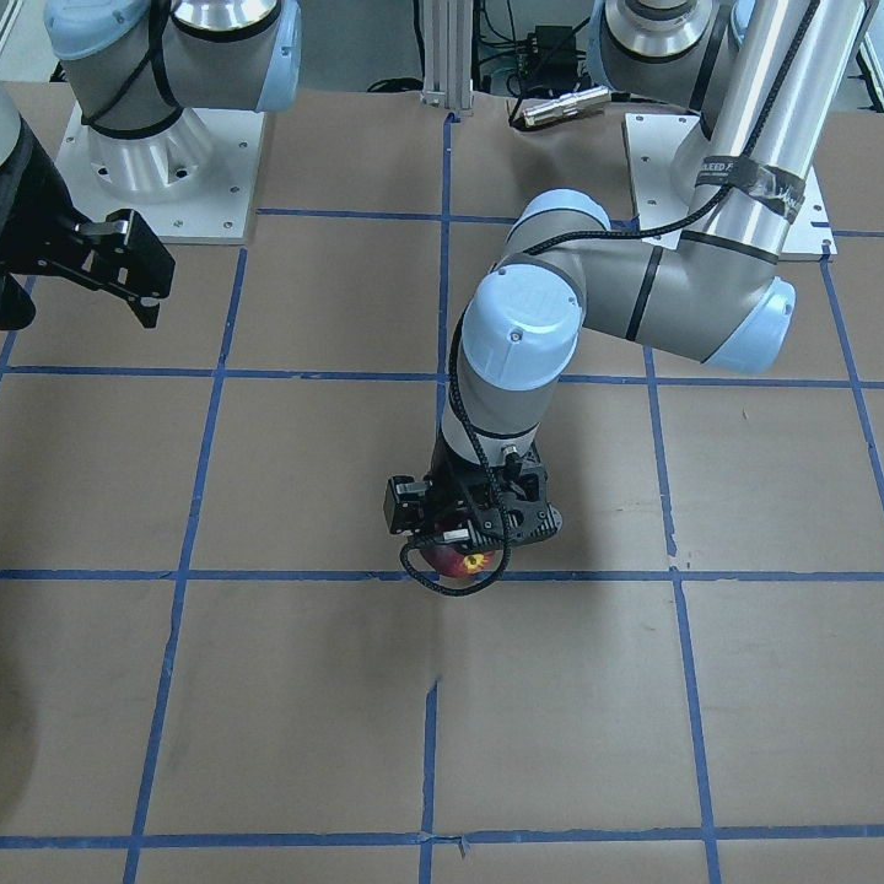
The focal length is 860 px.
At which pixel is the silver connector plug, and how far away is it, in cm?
(570, 103), 118.7 cm
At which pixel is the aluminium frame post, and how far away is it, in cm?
(447, 23), 108.8 cm
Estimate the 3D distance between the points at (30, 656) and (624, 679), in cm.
55.5
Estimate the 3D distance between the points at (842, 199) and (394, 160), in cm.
60.2
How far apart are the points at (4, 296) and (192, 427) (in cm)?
49.4
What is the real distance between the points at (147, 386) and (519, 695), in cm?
52.8
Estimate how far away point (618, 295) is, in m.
0.632
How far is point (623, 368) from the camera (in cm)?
98.8
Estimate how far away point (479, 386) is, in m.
0.596
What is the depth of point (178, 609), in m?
0.824
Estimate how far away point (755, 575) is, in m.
0.868
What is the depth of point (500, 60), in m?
2.286
